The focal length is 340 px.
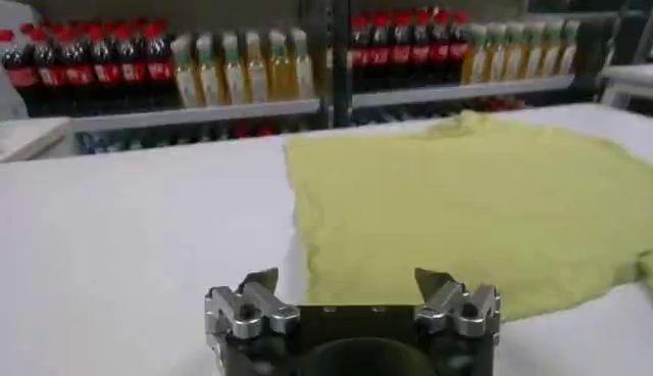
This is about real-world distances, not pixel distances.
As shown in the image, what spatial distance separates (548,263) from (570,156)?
0.974ft

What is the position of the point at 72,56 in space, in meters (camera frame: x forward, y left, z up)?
(0.915, 0.698, 0.371)

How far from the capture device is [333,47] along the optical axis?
95.5 centimetres

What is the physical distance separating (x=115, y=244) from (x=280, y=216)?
0.171 metres

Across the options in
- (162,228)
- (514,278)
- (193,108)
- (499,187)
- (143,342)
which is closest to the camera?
(143,342)

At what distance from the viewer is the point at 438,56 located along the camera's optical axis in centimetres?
113.1

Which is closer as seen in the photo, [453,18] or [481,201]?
[481,201]

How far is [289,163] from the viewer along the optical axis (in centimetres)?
50.5

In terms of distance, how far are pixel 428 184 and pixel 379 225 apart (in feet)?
0.390

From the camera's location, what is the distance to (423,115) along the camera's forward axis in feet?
4.472

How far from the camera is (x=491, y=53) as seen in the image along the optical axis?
1.166 m

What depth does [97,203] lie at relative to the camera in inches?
16.45

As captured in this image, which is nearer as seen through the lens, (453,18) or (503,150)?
(503,150)

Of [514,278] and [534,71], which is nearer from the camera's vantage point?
[514,278]

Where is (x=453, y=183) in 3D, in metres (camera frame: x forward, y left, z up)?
(0.443, -0.166, 0.012)

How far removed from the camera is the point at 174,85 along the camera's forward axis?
1011 mm

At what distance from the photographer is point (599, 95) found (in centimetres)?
119.4

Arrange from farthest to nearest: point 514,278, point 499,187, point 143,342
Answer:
1. point 499,187
2. point 514,278
3. point 143,342

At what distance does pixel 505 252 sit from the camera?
31.4 cm

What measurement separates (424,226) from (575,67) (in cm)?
131.5

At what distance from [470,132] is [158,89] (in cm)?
88.3

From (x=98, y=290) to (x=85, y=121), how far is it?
2.943 ft

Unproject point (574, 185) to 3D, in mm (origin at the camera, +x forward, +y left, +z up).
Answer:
(431, -320, 9)
